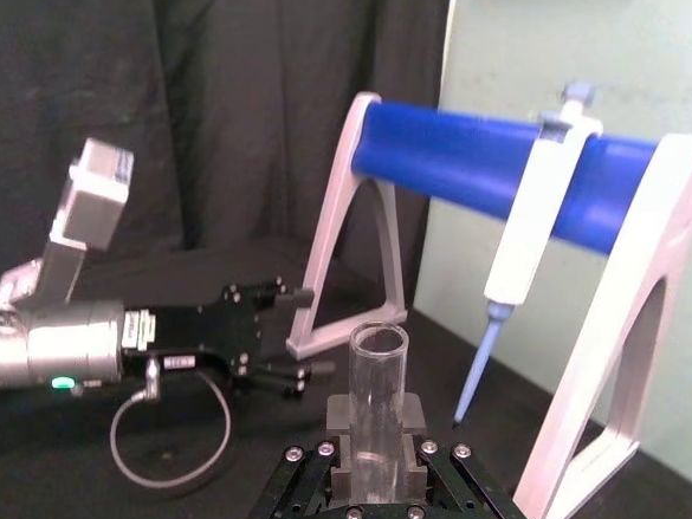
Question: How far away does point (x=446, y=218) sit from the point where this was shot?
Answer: 959 millimeters.

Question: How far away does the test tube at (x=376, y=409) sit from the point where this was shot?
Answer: 138 millimeters.

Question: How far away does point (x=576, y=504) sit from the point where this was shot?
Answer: 360 millimeters.

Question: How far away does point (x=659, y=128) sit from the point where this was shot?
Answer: 615 millimeters.

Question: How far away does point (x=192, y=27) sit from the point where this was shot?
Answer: 663 millimeters.

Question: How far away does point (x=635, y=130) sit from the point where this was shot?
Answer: 639 millimeters.

